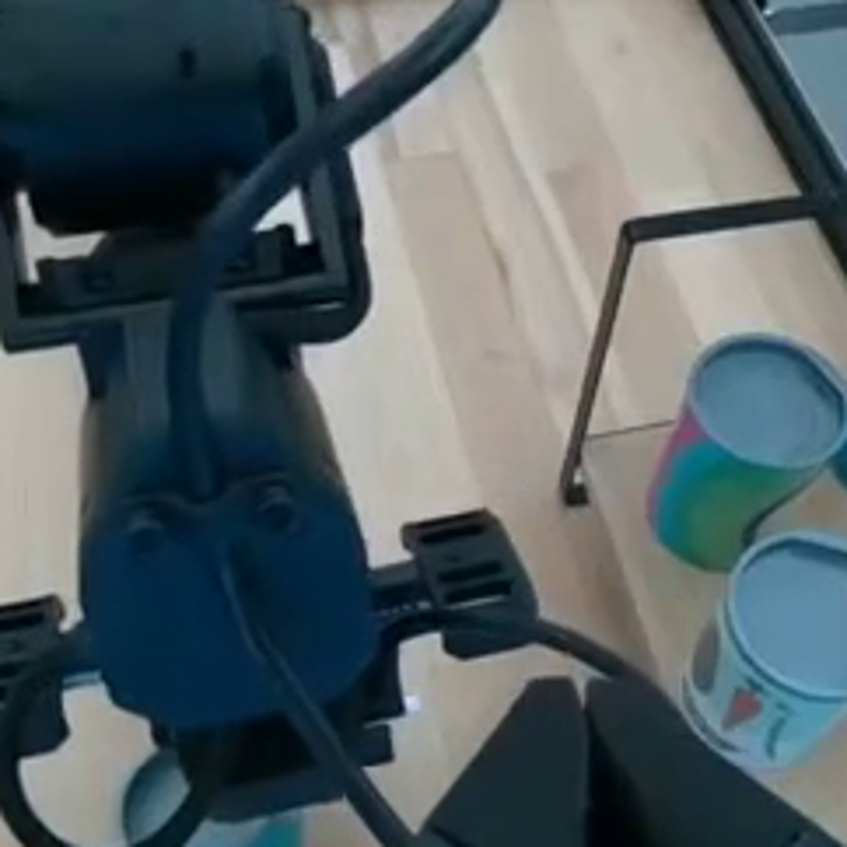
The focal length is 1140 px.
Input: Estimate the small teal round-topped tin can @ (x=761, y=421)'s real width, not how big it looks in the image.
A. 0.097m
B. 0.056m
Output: B
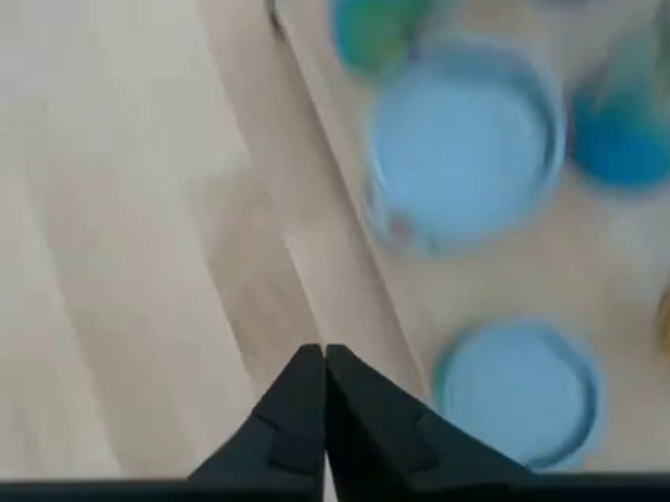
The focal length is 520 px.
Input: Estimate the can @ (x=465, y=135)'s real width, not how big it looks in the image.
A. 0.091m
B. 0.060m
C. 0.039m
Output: B
